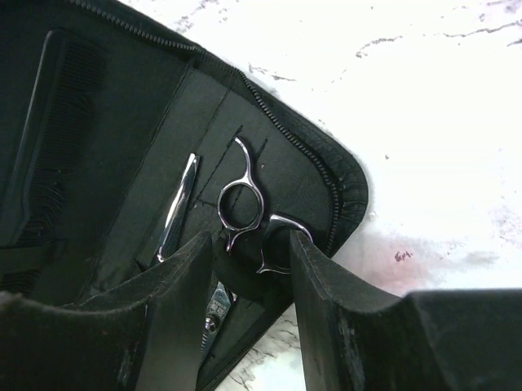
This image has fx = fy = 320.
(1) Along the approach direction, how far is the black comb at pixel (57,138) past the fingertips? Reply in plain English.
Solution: The gripper's remaining advance to be level with the black comb at pixel (57,138) is 4 centimetres.
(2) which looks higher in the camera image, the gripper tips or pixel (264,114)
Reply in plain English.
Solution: In the camera image, pixel (264,114) appears higher than the gripper tips.
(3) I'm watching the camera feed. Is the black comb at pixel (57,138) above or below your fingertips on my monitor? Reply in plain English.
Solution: The black comb at pixel (57,138) appears above the fingertips in the photo.
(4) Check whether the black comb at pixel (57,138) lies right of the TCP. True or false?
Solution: False
